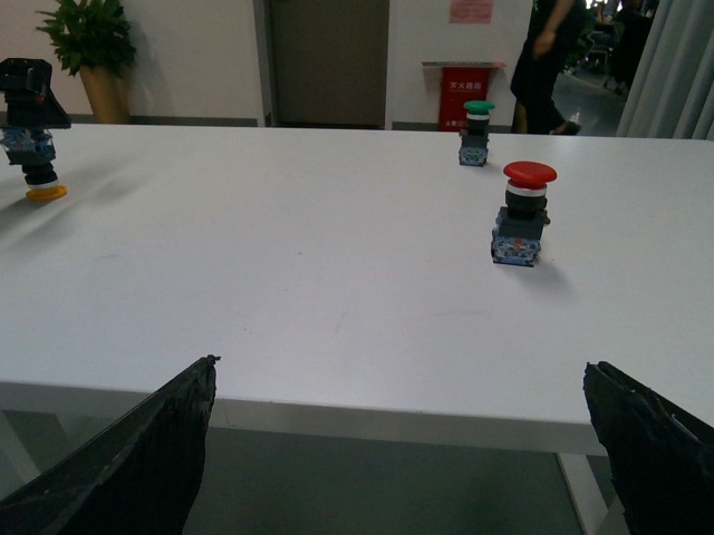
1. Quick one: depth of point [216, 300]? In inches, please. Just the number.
12.7
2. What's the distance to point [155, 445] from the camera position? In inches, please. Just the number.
2.9
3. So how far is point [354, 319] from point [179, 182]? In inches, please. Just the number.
13.6
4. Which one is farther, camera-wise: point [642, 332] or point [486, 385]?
point [642, 332]
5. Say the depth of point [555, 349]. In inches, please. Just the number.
10.9
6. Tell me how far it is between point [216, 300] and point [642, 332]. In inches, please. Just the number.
11.5
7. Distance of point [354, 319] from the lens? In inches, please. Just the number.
12.0
